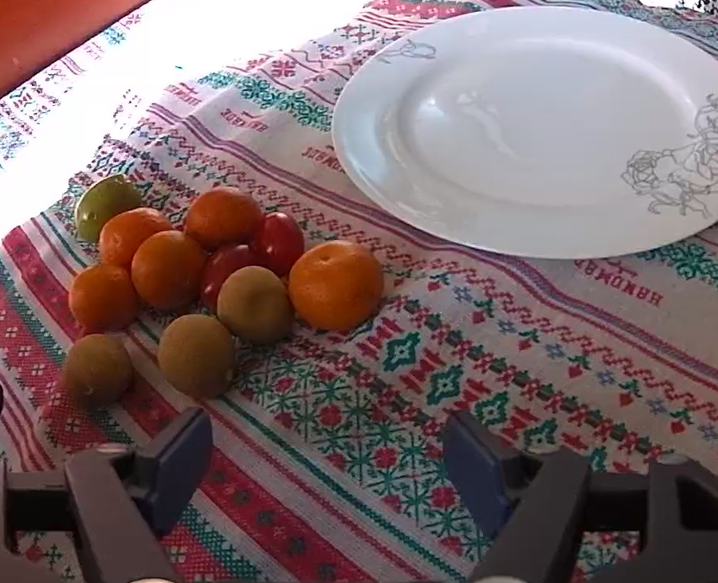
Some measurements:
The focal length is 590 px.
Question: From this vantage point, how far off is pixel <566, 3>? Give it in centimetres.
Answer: 33.2 cm.

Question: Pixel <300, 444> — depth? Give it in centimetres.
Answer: 18.1 cm.

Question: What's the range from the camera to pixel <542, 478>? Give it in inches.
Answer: 3.3 in.

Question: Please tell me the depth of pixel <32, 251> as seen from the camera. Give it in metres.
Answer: 0.278 m.

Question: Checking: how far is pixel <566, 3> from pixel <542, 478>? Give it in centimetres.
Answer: 34.3 cm.

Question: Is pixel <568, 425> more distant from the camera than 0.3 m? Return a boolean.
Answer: False

